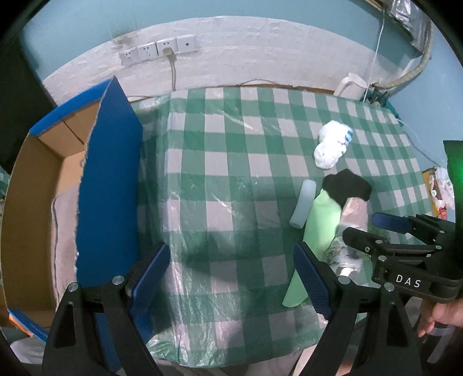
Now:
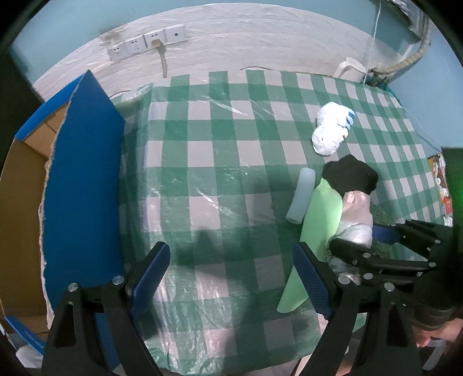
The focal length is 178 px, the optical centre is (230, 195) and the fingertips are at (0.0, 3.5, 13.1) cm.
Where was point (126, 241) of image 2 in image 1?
[144, 239]
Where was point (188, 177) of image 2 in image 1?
[205, 183]
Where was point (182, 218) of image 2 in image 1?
[199, 220]
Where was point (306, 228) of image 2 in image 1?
[307, 232]
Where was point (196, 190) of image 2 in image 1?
[212, 195]
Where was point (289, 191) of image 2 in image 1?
[293, 199]
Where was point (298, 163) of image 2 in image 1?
[301, 175]
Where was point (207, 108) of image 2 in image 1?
[222, 122]
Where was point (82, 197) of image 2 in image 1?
[109, 196]
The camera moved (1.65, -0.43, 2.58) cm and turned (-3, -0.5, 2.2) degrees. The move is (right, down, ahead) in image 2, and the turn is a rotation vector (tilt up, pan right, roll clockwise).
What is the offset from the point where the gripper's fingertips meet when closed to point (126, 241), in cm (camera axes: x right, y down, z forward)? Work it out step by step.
In image 1: (144, 239)
Lens distortion: too large to triangulate
Depth ≈ 17.0 cm
Right of the camera ≈ -11.7 cm
Down from the camera ≈ 5.2 cm
From the fingertips = (right, down, depth) - fingertips = (-11.7, 5.2, 17.0) - (0.0, 3.5, 13.1) = (-11.7, 1.7, 3.9) cm
Would closing now pinch that exact spot? no
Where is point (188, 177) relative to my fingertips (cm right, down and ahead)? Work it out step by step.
In image 1: (205, 183)
Lens distortion: small
Without the rotation = (205, 183) rotated by (3, 0.5, -2.2) degrees = (206, 175)
Shift in x = 206 - 188 = 18 px
Pixels from centre = 206 - 230 = -24 px
Depth = (focal length × move right - pixels from centre × move ahead) / shift = (178 × 1.65 - (-24) × 2.58) / 18 = (293.7 - (-61.92)) / 18 = 355.62 / 18 = 19.8 cm
Right of the camera = (x - centre x) × depth / focal length = (188 - 230) × 19.8 / 178 = -4.7 cm
Down from the camera = (y - centre y) × depth / focal length = (177 - 195) × 19.8 / 178 = -2.0 cm
From the fingertips = (right, down, depth) - fingertips = (-4.7, -2.0, 19.8) - (0.0, 3.5, 13.1) = (-4.7, -5.5, 6.7) cm
Would closing now pinch that exact spot? no
